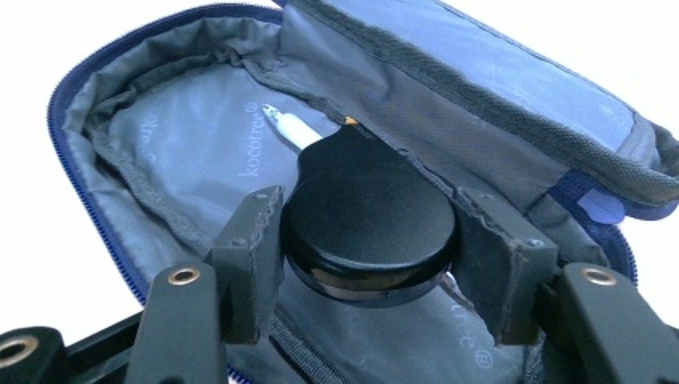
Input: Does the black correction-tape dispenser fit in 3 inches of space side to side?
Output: Yes
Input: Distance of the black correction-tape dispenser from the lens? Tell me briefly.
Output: Roughly 3.6 inches from the viewpoint.
